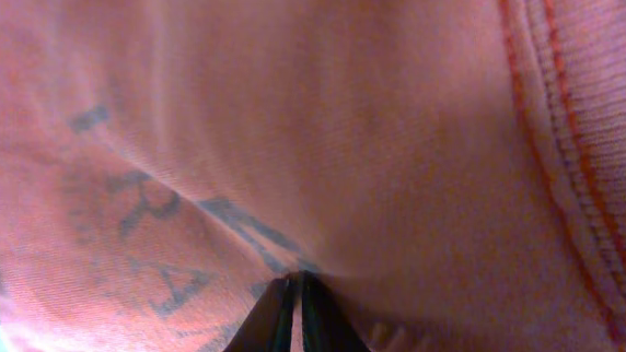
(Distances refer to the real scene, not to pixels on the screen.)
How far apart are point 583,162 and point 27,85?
0.177 metres

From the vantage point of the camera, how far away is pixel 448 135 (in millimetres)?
79

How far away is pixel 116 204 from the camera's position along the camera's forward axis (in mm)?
119

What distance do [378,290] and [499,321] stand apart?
0.027 metres

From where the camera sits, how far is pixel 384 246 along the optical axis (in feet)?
0.283

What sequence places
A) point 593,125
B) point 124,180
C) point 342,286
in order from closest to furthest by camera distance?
point 593,125
point 342,286
point 124,180

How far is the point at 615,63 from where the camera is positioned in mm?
66

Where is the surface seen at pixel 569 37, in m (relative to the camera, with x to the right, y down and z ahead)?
(0.048, -0.026, 0.068)

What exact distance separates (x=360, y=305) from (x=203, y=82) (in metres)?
0.073

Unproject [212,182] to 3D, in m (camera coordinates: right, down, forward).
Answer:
(-0.029, 0.002, 0.100)

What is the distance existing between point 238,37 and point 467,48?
0.182ft

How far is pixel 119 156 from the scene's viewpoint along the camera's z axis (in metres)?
0.115

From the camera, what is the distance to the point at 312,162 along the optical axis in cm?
9.0

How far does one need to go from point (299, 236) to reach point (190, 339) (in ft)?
0.178

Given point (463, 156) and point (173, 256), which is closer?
point (463, 156)

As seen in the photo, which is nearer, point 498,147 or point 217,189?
point 498,147

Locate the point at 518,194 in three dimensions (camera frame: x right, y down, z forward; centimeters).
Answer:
(4.3, 0.4, 7.7)

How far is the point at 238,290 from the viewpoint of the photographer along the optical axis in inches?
4.14

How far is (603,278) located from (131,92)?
0.129m

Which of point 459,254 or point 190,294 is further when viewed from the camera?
point 190,294

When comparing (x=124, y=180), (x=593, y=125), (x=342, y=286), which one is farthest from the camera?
(x=124, y=180)

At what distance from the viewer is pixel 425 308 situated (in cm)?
8.6

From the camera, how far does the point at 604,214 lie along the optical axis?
7.2cm
